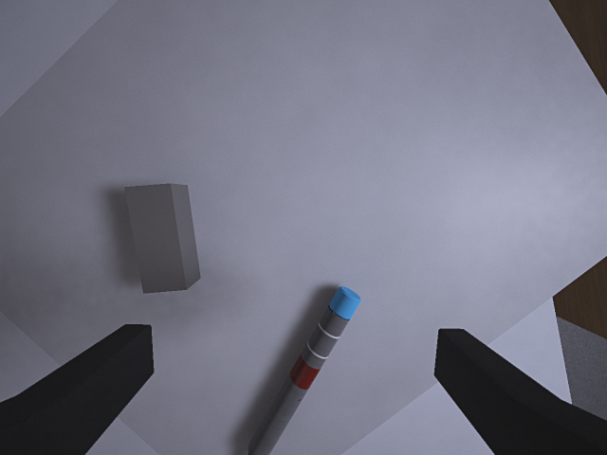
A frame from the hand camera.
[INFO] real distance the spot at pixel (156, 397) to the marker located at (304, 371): 0.103 m.
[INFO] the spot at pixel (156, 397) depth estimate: 0.154 m.
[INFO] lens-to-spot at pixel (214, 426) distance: 0.157 m.
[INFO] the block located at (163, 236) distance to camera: 0.122 m.
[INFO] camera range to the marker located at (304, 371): 0.138 m.
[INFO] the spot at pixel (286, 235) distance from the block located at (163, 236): 0.066 m.
